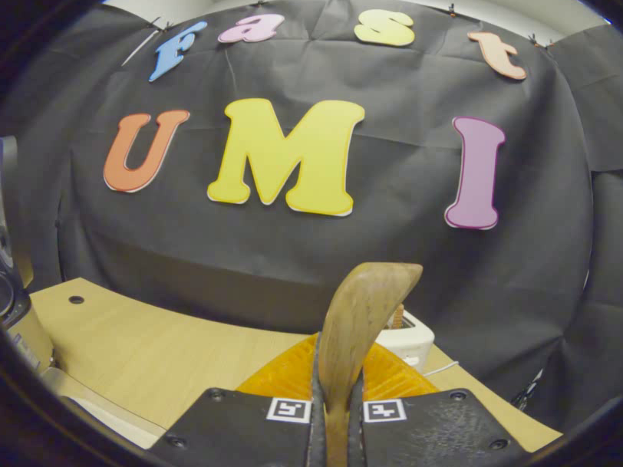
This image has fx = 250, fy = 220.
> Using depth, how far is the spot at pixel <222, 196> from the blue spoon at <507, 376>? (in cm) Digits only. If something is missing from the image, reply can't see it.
can't see it
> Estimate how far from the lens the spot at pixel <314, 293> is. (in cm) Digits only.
54.9
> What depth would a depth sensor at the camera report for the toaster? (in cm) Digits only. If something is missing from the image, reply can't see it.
31.2
